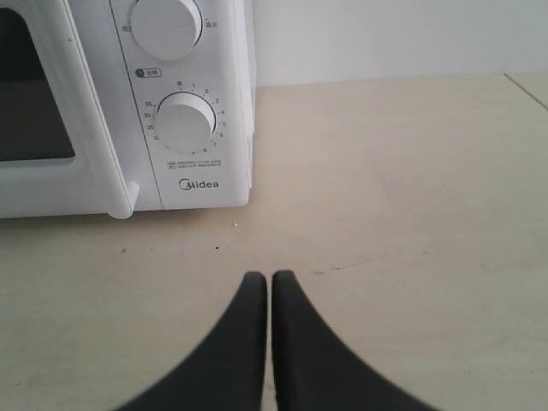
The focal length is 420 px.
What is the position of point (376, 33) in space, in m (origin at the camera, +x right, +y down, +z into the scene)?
(0.148, -0.220, 0.608)

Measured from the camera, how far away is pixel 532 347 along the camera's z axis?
27.8 centimetres

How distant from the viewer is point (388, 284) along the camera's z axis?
0.327m

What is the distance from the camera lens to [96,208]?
1.255 feet

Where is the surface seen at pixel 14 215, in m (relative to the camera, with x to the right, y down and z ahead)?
(-0.239, 0.026, 0.395)

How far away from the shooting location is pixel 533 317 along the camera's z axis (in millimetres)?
297

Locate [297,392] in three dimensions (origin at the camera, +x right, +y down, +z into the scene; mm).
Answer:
(4, 30, 63)

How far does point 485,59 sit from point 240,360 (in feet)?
2.226

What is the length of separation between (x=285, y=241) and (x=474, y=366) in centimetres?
16.9

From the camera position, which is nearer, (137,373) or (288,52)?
(137,373)

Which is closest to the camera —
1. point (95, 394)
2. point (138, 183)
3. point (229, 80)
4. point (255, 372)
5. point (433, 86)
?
point (255, 372)

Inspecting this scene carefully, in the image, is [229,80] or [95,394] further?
[229,80]

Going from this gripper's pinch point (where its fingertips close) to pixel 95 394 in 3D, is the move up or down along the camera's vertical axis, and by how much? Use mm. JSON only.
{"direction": "down", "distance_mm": 99}

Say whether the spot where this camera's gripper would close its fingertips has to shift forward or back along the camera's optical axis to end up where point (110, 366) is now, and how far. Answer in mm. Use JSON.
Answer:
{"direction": "forward", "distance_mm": 164}

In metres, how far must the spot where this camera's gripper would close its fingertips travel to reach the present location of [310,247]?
0.248

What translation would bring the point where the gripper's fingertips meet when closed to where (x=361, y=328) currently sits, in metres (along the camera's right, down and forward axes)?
(0.063, 0.067, 0.176)

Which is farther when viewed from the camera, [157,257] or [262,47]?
[262,47]

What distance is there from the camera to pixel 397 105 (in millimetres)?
578

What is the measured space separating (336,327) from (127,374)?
0.470 feet

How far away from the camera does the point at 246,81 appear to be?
37.0cm

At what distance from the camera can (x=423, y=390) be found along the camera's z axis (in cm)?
26.0

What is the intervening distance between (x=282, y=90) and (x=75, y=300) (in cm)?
42.9

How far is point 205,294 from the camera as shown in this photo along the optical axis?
329mm

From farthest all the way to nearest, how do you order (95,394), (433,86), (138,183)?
(433,86) > (138,183) > (95,394)

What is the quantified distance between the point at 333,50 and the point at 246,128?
1.045ft

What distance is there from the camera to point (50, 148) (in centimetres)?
35.8

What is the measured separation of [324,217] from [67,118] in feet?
0.752
